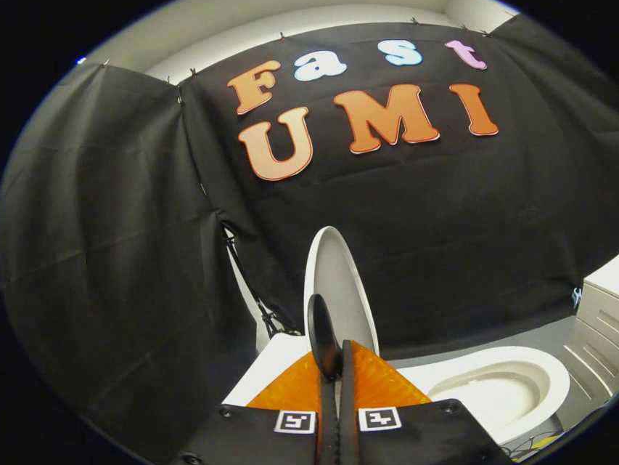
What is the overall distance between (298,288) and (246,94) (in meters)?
1.146

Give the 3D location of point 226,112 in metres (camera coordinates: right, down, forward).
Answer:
(-0.437, -0.698, 1.016)

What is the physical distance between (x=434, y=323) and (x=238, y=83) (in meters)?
1.713

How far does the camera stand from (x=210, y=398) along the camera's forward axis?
2.141ft

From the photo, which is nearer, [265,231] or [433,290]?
[433,290]

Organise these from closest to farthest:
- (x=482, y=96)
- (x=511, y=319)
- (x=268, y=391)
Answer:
(x=268, y=391)
(x=482, y=96)
(x=511, y=319)

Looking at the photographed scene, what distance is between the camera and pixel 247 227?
43.49 inches

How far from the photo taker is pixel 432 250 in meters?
0.886

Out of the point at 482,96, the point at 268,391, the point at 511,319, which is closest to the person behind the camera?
the point at 268,391

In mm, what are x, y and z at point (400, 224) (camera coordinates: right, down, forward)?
(360, -39, 901)

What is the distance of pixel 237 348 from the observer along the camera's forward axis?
0.948 metres

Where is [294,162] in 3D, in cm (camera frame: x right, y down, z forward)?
(-7.0, -33.9, 96.5)

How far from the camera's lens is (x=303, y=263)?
3.455 feet

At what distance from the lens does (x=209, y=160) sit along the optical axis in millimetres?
1063

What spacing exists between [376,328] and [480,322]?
0.553 m

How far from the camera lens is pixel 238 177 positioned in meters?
1.090

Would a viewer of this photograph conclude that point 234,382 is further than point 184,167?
No

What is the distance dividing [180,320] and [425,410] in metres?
0.908

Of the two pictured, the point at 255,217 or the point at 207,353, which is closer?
the point at 207,353

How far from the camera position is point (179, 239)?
0.874 meters

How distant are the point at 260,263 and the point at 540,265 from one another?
1.429m

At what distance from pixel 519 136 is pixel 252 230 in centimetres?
138.5

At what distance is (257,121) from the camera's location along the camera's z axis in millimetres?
980
